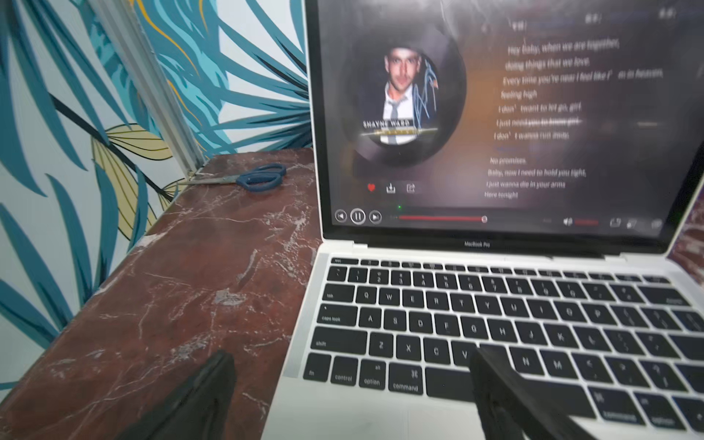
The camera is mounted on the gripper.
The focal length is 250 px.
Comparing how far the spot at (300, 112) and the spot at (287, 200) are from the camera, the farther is the spot at (300, 112).
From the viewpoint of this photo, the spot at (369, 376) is 16 cm away.
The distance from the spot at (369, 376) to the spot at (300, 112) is 40 cm.
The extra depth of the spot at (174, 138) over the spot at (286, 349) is 24 cm.
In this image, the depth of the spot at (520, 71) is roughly 18 cm.
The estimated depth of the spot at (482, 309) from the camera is 19 cm.
